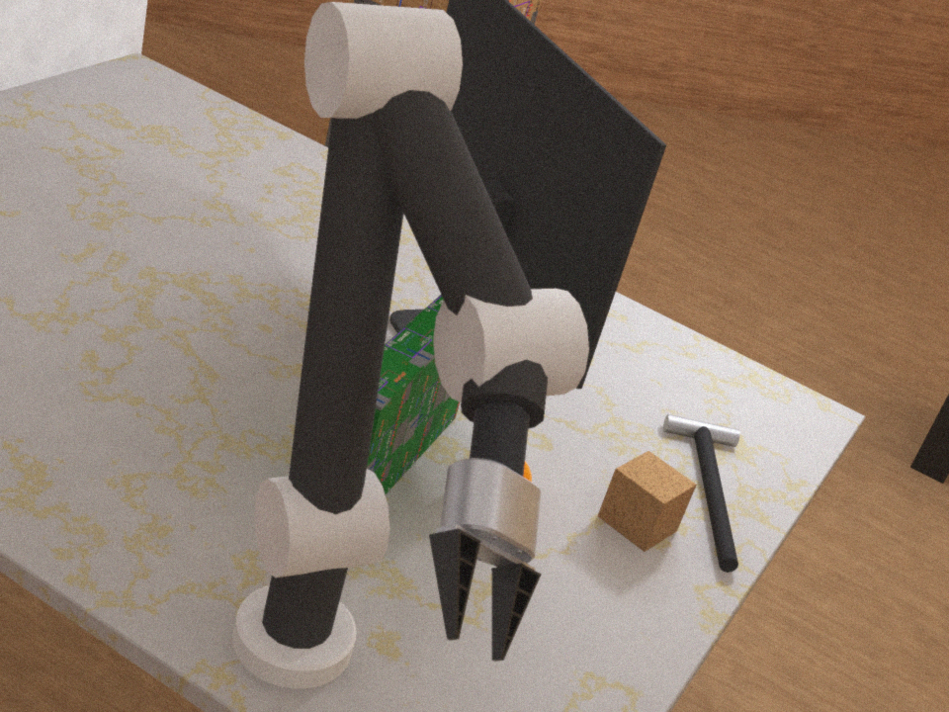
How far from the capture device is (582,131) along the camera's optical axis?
174.3 cm

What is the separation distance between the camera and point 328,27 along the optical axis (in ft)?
3.87

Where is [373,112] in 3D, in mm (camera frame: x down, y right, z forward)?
(-212, -88, 1192)

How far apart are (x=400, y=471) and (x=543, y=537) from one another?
0.662 ft

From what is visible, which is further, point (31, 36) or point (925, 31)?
point (925, 31)

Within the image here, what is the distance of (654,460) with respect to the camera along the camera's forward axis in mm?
1810

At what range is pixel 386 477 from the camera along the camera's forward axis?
1713mm

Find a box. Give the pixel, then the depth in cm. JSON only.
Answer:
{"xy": [647, 500], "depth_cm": 175.2}

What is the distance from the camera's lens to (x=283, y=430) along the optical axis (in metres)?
1.81

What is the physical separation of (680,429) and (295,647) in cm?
77.7

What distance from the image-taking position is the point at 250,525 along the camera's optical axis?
1640 mm

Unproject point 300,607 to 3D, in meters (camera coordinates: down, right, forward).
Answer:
(0.260, -0.180, 1.415)

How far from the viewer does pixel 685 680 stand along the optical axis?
159.9cm

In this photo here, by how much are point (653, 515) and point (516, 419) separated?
0.60 metres

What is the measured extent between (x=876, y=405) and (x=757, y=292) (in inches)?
22.41

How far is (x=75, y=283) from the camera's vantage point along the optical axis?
197.6 centimetres

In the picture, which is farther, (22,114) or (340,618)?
(22,114)

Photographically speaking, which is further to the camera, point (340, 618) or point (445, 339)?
point (340, 618)
